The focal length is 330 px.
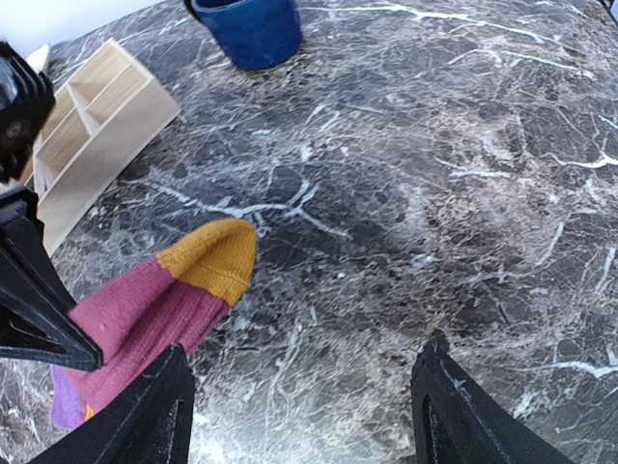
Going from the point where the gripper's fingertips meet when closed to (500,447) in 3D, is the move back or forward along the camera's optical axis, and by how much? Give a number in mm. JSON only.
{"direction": "back", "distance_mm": 43}

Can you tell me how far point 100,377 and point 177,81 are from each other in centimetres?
31.2

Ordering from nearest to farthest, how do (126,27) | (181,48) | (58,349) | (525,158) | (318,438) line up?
(58,349)
(318,438)
(525,158)
(181,48)
(126,27)

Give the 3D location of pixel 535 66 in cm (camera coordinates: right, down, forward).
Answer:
(22.6, -15.9, 23.3)

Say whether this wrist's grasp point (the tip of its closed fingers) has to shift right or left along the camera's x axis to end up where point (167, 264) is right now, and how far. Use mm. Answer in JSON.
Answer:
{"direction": "left", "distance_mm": 46}

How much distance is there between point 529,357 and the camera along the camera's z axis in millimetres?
171

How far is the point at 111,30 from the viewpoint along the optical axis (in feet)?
1.405

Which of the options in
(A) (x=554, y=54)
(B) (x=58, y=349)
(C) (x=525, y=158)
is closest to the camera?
(B) (x=58, y=349)

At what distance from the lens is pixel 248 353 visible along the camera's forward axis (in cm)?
21.7

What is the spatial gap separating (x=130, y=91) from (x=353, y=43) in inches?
9.29

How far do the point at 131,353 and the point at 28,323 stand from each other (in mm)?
64

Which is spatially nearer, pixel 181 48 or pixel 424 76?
pixel 424 76

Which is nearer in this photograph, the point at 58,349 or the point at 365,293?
the point at 58,349

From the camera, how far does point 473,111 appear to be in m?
0.234

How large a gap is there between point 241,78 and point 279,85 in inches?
1.74

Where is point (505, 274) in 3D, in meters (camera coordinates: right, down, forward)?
(0.139, 0.028, 0.192)

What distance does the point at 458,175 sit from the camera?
0.726 feet

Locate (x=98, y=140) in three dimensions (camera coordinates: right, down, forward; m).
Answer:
(-0.184, -0.085, 0.258)

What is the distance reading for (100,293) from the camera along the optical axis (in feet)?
0.364

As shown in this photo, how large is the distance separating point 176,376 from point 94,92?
0.393 meters

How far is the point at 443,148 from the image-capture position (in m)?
0.230

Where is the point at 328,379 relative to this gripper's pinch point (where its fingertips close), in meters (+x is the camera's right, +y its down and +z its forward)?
(0.018, 0.065, 0.119)

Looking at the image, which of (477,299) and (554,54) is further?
(554,54)

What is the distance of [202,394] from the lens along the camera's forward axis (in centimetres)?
21.4

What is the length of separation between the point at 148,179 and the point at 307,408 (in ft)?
0.788

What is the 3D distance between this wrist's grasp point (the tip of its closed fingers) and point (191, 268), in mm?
59

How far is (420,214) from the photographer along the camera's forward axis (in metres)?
0.220
